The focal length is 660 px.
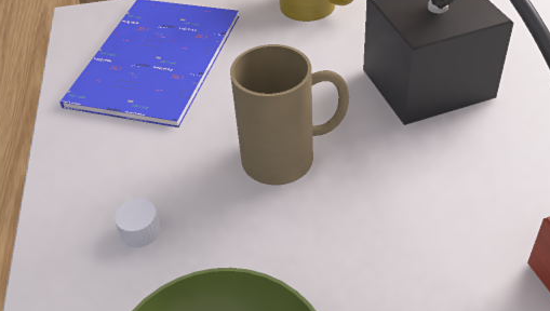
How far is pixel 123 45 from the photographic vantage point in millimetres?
781

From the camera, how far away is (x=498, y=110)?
0.687 m

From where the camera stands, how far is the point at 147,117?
699 millimetres

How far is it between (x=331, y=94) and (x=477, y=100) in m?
0.150

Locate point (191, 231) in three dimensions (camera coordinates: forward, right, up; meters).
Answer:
(0.601, -0.075, -0.068)

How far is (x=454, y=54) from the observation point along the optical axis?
630 millimetres

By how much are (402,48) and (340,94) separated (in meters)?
0.076

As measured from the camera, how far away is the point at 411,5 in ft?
2.140

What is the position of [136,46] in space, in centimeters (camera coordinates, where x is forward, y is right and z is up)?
(77.8, -16.4, 12.9)

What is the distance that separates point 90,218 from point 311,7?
369mm

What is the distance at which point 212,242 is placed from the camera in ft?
1.940

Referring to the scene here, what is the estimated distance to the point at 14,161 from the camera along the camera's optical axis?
174.2 centimetres

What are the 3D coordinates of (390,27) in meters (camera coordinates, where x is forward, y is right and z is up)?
(0.637, 0.111, 0.123)

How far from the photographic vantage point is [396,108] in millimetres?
684

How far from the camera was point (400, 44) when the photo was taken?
62.8cm
